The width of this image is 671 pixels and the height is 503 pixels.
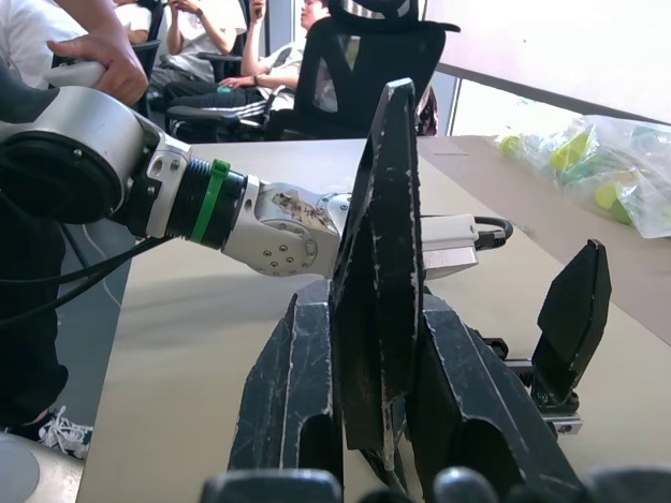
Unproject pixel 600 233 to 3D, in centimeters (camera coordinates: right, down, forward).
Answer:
(30.5, -2.1, 47.8)

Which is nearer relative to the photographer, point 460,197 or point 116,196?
point 116,196

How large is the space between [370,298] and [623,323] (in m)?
0.353

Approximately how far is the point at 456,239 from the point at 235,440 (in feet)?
0.598

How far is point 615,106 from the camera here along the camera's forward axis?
89.1 centimetres

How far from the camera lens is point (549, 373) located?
7.54 inches

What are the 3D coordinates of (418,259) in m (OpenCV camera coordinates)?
(0.014, 0.001, 0.071)

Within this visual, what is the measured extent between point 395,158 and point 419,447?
0.049 meters

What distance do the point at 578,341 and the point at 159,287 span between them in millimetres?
301

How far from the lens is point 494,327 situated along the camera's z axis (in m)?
0.323

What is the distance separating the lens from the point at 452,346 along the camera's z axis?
69mm

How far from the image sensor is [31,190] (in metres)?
0.232

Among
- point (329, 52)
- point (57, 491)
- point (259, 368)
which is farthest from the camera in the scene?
point (329, 52)

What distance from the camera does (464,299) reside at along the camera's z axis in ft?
1.153

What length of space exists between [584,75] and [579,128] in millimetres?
462

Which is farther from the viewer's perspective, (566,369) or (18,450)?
(18,450)

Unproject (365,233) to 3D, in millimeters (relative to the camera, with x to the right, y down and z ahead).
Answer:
(5, -3, 71)

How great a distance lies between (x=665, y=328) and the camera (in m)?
0.335

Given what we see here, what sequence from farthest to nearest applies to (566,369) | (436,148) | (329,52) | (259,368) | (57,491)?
(329,52), (436,148), (57,491), (566,369), (259,368)

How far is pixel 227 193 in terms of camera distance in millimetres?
267

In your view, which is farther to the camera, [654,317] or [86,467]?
[654,317]

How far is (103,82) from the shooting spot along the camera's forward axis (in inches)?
19.20

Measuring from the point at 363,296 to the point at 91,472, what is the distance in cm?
21.8
